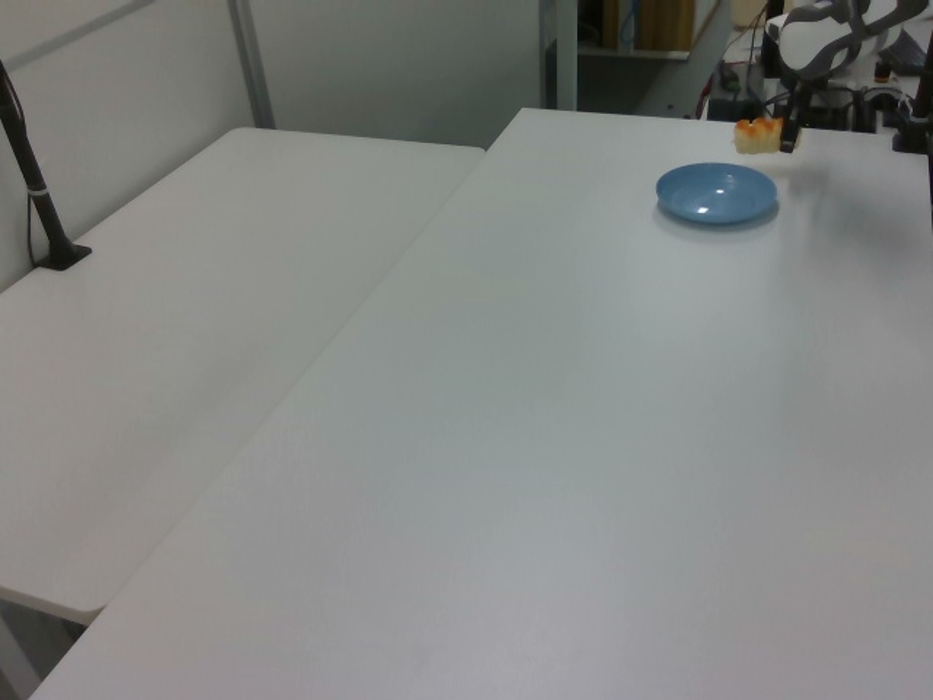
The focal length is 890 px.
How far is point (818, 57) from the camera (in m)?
1.246
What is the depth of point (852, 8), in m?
1.168
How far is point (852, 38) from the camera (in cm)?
118.8
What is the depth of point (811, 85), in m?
1.435
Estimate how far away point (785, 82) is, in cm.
145.8
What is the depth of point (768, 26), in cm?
145.6
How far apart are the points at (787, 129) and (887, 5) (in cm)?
36.4
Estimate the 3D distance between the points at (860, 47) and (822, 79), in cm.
16.9
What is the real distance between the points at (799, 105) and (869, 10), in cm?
32.3
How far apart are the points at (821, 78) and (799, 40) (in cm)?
20.2
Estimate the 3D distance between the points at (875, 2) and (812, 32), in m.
0.107
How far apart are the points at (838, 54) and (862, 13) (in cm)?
8.7
